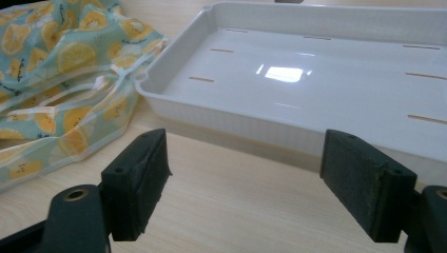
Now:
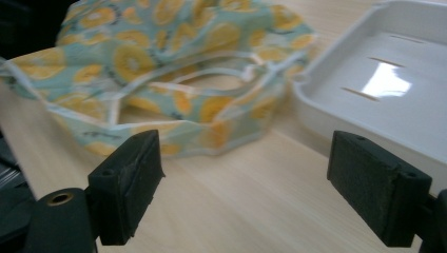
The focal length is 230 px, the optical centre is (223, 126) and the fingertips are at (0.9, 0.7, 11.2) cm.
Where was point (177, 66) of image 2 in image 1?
[38, 91]
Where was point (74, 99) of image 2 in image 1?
out of view
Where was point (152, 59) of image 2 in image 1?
[6, 87]
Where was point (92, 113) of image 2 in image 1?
out of view
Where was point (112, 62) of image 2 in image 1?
out of view
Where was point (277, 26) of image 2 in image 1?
[132, 37]
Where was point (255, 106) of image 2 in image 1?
[107, 108]
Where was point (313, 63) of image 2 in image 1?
[153, 62]
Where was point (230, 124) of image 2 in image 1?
[85, 129]
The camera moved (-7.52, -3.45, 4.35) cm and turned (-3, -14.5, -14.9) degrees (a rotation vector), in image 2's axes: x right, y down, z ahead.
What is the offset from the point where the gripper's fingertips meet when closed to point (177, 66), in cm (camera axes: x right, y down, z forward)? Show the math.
Match in image 1: (38, 91)
Lens distortion: small
Without the rotation = (38, 91) rotated by (3, 14.5, 14.9) degrees = (131, 51)
Parallax in x = 131 - 177 = -46 px
Pixels from centre = 131 - 223 = -92 px
Depth = (focal length · move right - pixels from centre · move ahead) / parallax = (230 · (-7.52) - (-92) · 4.35) / (-46) = (-1729.6 - (-400.2)) / (-46) = -1329.4 / (-46) = 28.9 cm
Right of the camera = (x - centre x) · depth / focal length = (177 - 223) · 28.9 / 230 = -5.8 cm
Down from the camera = (y - centre y) · depth / focal length = (66 - 126) · 28.9 / 230 = -7.5 cm
Offset = (right, down, depth) - fingertips = (-5.8, -7.5, 28.9) - (0.9, 0.7, 11.2) = (-6.7, -8.2, 17.7) cm
Between the fingers? no
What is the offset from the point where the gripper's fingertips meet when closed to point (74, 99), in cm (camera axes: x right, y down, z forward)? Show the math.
Match in image 1: out of view, so can't triangulate
Depth ≈ 25.2 cm
Right of the camera ≈ -16.5 cm
Down from the camera ≈ -3.0 cm
Offset = (right, down, depth) - fingertips = (-16.5, -3.0, 25.2) - (0.9, 0.7, 11.2) = (-17.4, -3.7, 14.0) cm
Between the fingers? no
